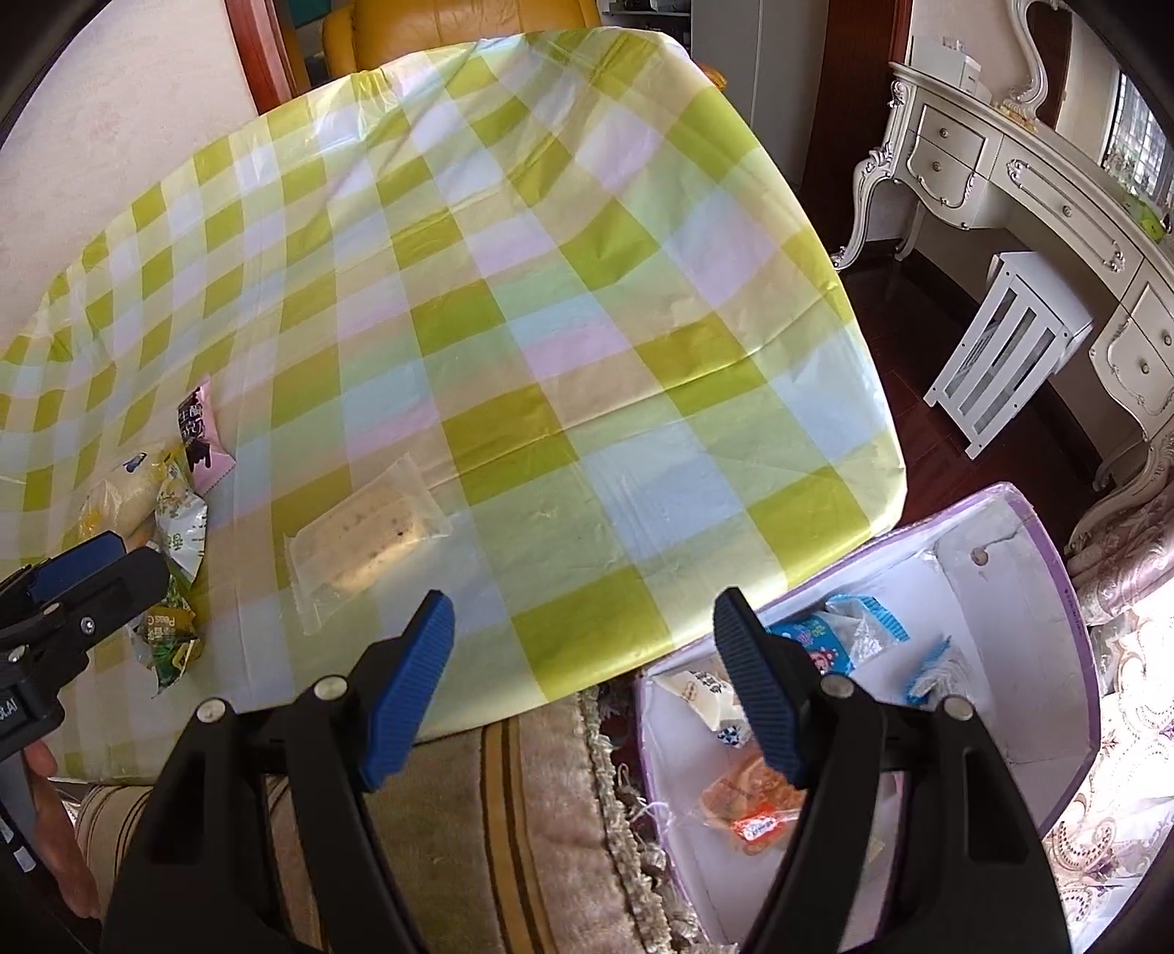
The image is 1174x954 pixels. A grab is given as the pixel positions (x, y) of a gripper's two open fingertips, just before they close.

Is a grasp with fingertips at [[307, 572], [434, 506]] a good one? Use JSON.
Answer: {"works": false, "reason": "too_narrow"}

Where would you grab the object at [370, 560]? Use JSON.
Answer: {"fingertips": [[338, 490], [406, 600]]}

